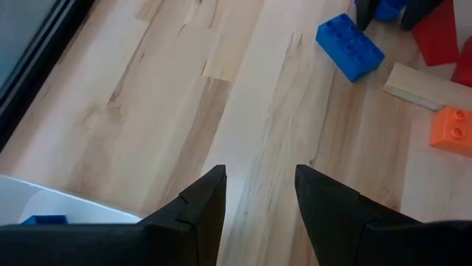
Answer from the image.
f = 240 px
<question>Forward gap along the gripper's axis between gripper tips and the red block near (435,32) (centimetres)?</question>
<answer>Around 15.6 cm forward.</answer>
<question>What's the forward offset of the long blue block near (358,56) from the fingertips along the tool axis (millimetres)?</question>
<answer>Around 138 mm to go.</answer>
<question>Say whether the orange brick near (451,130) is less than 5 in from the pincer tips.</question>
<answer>no</answer>
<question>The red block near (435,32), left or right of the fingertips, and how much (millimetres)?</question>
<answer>Just about 182 mm to the right.</answer>
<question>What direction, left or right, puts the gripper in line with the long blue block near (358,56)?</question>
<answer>Right!</answer>
